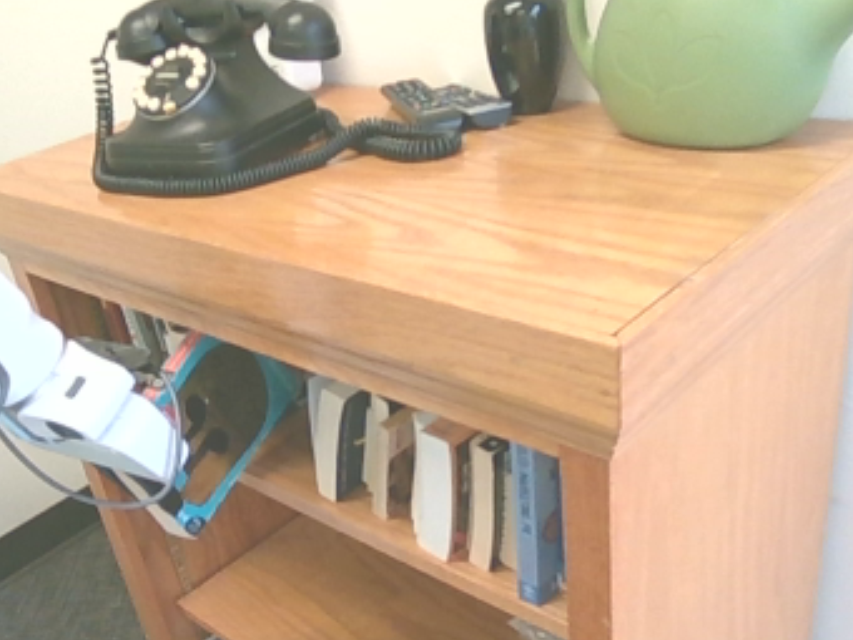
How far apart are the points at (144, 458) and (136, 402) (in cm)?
4.5
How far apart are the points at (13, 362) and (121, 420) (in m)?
0.092
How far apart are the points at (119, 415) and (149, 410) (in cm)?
2.6
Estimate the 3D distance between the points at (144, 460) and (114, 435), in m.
0.032
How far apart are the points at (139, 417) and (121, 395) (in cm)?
2.4
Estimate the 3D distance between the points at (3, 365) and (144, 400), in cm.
11.3
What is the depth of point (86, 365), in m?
0.790
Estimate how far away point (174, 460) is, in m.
0.817
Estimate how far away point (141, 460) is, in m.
0.794
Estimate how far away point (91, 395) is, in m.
0.774
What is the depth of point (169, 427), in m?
0.809
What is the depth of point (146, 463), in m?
0.797
